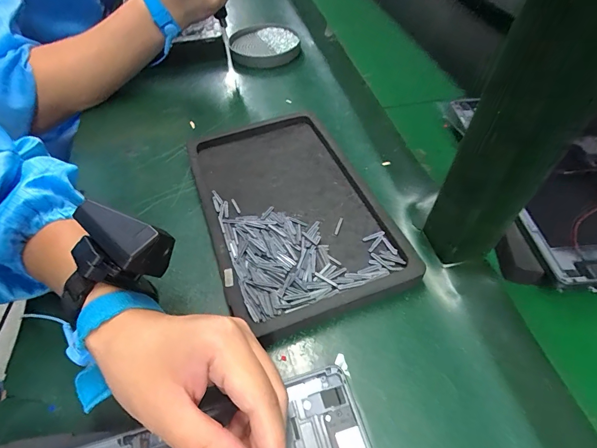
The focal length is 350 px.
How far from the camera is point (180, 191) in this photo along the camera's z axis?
0.37 m

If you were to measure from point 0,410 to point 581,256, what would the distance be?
1.503ft

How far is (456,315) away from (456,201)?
88mm

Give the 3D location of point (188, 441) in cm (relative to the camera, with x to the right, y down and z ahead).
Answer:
(-5.2, 10.3, 16.6)

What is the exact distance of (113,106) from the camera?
1.595 feet

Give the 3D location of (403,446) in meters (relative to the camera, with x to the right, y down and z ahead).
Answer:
(0.067, 0.143, 0.223)

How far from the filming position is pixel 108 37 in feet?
1.52

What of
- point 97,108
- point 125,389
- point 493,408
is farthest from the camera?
point 97,108

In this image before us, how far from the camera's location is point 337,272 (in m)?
0.29

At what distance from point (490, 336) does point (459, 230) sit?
0.08 m

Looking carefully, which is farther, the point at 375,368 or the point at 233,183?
the point at 233,183

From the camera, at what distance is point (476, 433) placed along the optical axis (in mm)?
225

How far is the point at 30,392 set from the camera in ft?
0.82

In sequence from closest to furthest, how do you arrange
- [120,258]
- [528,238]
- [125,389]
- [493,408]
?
[125,389] < [120,258] < [493,408] < [528,238]

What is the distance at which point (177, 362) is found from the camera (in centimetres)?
17.6

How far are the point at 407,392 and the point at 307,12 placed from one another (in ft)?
2.12

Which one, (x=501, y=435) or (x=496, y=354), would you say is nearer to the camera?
(x=501, y=435)

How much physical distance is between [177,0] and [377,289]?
1.403ft

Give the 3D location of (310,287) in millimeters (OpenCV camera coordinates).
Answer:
(10, 51, 279)

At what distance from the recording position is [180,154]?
0.40 m

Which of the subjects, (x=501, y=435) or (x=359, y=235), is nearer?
(x=501, y=435)

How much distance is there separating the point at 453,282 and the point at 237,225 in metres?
0.19

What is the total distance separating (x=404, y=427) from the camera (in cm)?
23.0
